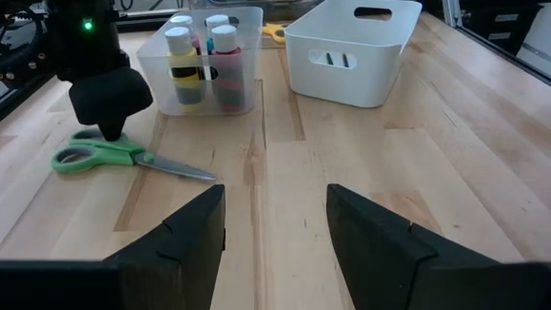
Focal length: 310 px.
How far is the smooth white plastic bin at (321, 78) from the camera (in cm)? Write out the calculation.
Actual size ≈ 12.7 cm
Edge pixels: (286, 46), (399, 55)
Size in pixels = √((399 − 286)² + (55 − 46)²) = 113 px
Depth = focal length × actual size / size in pixels = 310 × 12.7 / 113 = 34.8 cm
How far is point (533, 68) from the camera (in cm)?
41.3
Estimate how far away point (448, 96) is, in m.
0.381
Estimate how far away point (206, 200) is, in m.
0.090
